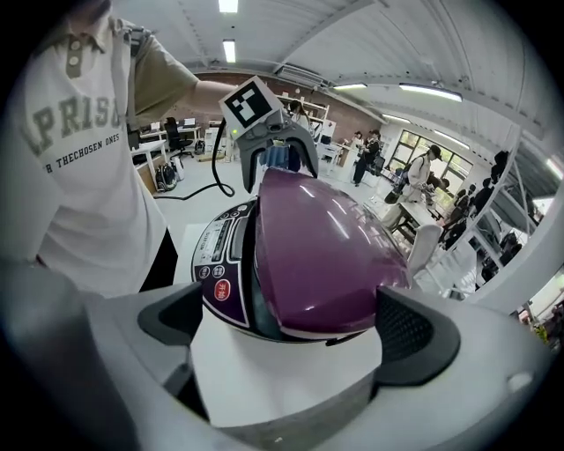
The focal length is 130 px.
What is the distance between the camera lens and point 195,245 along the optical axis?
15.18 inches

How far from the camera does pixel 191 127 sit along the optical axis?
9.472 feet

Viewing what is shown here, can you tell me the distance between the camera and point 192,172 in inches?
90.88

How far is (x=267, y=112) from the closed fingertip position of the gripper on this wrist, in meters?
0.222

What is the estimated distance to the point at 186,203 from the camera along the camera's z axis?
1.648 meters

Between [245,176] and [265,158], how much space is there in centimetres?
278.6

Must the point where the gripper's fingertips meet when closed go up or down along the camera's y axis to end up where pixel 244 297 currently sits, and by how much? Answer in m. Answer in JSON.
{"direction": "down", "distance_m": 0.024}

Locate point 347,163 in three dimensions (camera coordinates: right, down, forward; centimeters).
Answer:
(182.2, -175.0, 353.0)

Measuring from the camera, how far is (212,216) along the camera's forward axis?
1.596 meters

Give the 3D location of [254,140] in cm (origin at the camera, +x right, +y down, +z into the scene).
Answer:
(-5.5, -14.2, 20.4)

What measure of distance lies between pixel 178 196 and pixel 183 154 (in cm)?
219.6

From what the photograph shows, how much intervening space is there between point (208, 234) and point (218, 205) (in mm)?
1803

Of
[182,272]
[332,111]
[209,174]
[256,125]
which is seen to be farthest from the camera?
[332,111]

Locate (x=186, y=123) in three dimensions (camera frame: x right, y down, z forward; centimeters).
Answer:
(-292.1, -289.5, 278.5)

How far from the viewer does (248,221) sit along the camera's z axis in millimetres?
204

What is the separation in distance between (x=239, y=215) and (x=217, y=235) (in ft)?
0.168

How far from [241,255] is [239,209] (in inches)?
4.21

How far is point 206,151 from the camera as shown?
323.6 cm

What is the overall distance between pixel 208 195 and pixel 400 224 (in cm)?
302.5

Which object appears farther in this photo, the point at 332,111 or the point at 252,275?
the point at 332,111

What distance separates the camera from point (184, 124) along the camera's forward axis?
2.785 metres

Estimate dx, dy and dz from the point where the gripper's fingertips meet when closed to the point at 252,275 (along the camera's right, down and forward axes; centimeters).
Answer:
(-3.2, 0.8, 3.8)

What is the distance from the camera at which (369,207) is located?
258.3cm

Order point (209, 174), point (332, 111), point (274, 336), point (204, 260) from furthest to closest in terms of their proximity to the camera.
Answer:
point (332, 111)
point (209, 174)
point (204, 260)
point (274, 336)

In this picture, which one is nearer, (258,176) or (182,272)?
(182,272)

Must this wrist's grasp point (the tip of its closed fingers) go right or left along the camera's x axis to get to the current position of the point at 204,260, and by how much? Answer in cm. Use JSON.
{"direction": "left", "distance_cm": 10.0}

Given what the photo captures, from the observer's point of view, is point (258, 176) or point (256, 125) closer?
point (256, 125)
